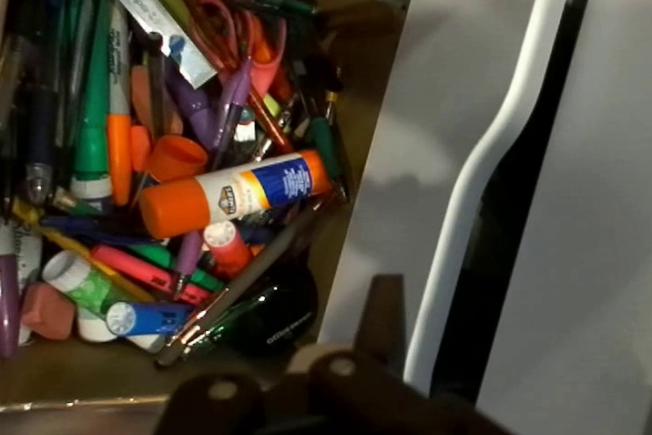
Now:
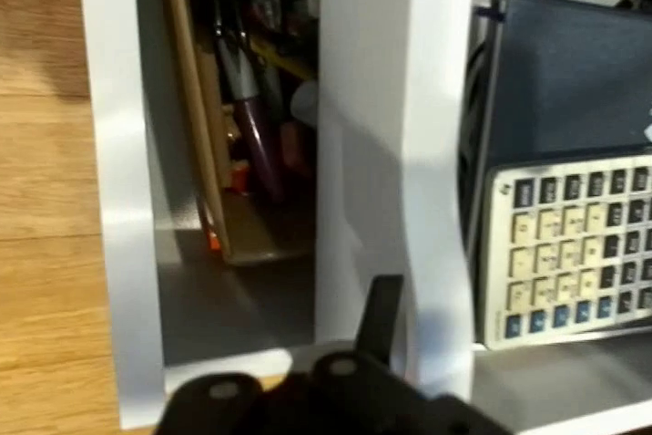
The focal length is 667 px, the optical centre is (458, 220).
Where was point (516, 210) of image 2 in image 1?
hidden
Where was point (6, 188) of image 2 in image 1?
out of view
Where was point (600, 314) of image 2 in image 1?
out of view
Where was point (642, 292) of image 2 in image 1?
out of view
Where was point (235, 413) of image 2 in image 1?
on the gripper
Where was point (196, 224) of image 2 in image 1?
out of view
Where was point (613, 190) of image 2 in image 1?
hidden
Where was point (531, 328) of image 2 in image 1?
out of view
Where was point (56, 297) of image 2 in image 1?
out of view
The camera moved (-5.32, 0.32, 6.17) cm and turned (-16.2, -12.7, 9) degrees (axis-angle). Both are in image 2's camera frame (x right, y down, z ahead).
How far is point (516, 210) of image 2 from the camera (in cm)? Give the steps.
In image 1: hidden, so can't triangulate
Estimated depth ≈ 23.4 cm
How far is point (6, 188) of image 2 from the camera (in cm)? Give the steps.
In image 1: out of view, so can't triangulate
Estimated depth ≈ 60.8 cm
